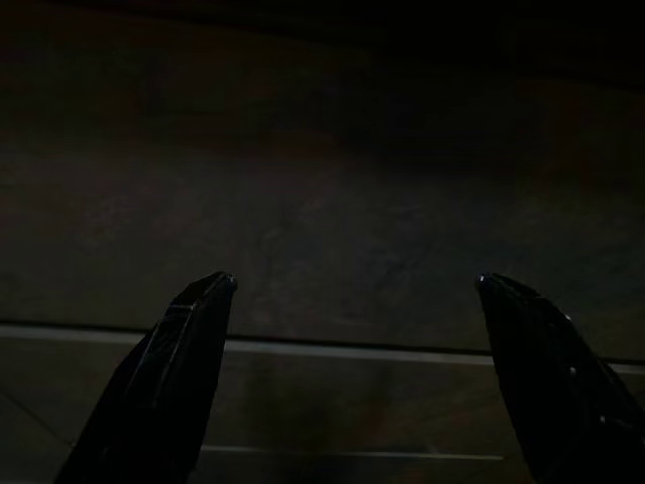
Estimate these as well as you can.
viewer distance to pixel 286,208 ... 16.5 cm
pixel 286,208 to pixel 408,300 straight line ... 8.3 cm
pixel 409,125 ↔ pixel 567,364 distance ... 9.1 cm
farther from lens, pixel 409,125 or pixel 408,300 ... pixel 408,300
